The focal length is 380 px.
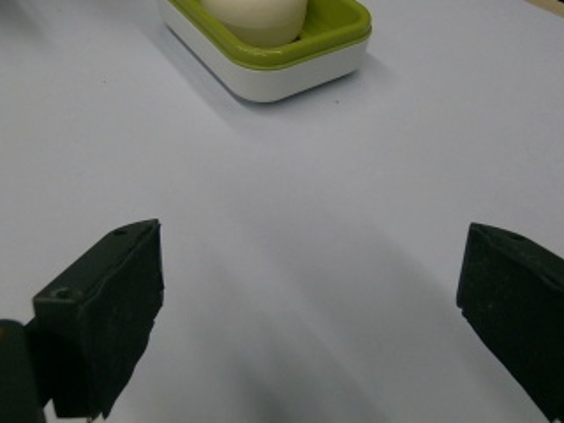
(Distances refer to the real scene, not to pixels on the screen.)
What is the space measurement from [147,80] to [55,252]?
12.1cm

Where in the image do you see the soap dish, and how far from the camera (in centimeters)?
(286, 67), 20.1 centimeters

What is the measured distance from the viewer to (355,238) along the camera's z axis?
172 millimetres

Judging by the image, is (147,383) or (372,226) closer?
(147,383)

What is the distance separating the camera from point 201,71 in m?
0.237

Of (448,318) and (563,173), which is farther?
(563,173)

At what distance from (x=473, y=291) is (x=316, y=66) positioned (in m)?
0.158

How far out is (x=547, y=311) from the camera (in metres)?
0.070

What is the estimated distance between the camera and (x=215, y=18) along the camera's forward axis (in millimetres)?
221

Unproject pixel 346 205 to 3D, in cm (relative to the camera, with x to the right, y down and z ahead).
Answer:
(3.0, -0.3, 18.2)

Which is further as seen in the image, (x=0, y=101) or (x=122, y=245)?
(x=0, y=101)

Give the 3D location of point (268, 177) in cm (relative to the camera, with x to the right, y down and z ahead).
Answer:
(-0.7, -1.7, 19.0)

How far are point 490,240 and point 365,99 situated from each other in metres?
0.162

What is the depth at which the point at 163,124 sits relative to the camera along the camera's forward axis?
8.15 inches

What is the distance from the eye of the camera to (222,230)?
0.170 meters

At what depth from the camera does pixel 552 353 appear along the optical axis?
0.070 metres

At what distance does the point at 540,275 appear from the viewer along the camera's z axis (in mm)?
72

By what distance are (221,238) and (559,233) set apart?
0.512ft
